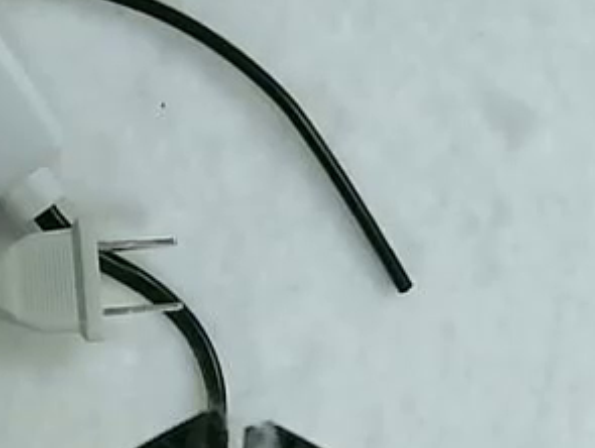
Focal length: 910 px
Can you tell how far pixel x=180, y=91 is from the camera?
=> Its depth is about 19.3 cm.
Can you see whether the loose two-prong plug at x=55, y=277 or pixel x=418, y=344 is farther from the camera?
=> Pixel x=418, y=344 is further.
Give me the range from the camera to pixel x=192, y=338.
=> Roughly 19.1 cm from the viewpoint.
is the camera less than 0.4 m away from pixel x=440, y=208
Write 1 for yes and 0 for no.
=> 1
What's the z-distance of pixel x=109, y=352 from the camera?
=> Roughly 19.2 cm.
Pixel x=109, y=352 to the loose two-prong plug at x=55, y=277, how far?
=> I get 2.7 cm.
